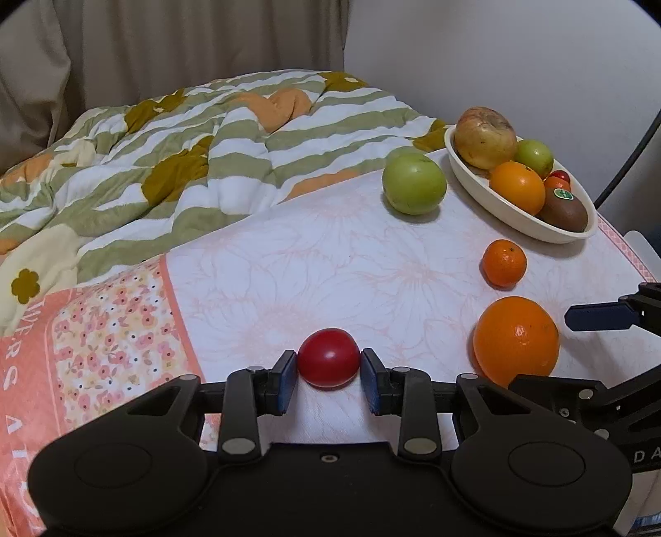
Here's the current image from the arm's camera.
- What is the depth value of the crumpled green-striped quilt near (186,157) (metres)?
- 0.543 m
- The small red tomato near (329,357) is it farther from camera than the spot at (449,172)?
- no
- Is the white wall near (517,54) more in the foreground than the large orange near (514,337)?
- no
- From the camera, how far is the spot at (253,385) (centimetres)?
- 10.1 cm
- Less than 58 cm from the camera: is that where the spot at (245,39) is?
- no
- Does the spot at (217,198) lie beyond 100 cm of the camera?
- no
